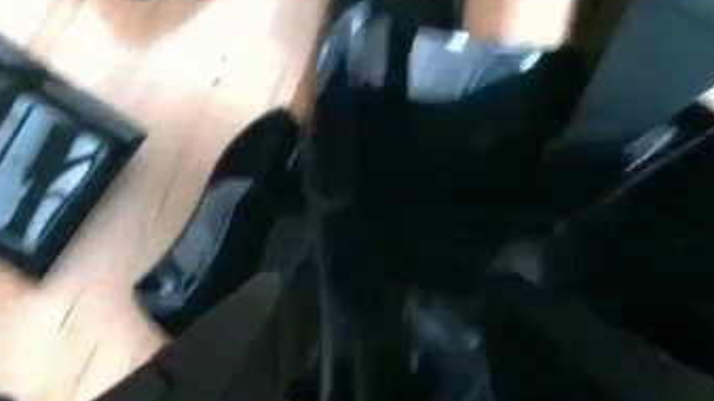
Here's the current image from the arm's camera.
Prompt: What is the distance that the fingertips are from the square plate at (9,150)? [cm]
Response: 16.7

